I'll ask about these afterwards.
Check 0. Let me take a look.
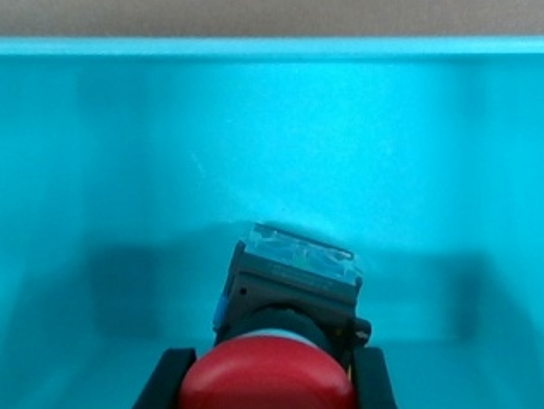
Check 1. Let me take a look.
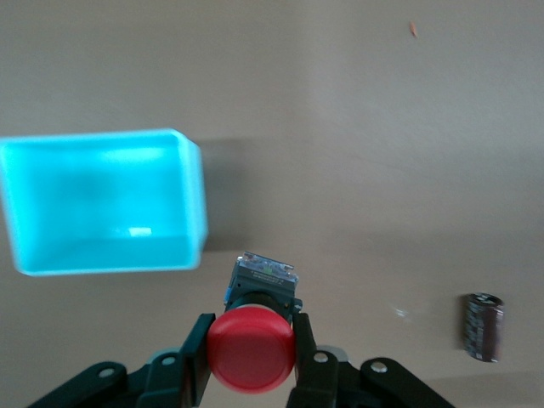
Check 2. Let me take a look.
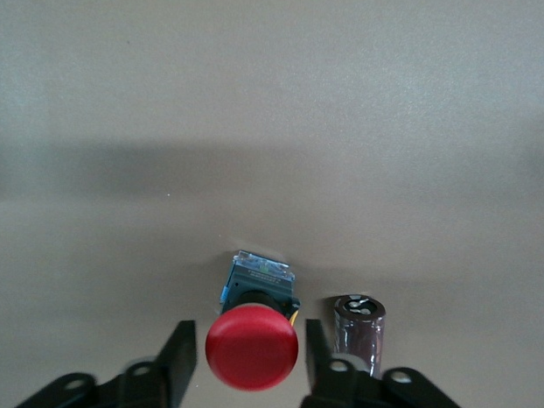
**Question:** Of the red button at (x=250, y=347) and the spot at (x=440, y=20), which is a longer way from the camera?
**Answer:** spot at (x=440, y=20)

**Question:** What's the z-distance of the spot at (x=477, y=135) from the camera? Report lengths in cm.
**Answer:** 19.1

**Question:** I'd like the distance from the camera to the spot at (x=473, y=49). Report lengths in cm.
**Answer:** 18.1

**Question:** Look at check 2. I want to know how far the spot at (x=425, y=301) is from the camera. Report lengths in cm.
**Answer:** 21.2

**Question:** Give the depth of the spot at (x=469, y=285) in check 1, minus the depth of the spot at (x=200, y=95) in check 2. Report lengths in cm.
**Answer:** 15.0

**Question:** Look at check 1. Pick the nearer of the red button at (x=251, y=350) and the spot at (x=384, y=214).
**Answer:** red button at (x=251, y=350)

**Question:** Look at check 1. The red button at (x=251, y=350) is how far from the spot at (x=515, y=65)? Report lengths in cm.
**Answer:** 33.8

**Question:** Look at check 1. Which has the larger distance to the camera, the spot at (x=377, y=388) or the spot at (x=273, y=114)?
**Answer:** spot at (x=273, y=114)

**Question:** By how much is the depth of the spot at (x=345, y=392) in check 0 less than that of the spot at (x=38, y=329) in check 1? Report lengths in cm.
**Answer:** 21.0

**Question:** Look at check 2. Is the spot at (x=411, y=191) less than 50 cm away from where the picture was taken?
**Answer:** Yep

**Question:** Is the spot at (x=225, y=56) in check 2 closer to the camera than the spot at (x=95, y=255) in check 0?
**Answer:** Yep

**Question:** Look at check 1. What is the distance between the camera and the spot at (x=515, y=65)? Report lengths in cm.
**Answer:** 29.7

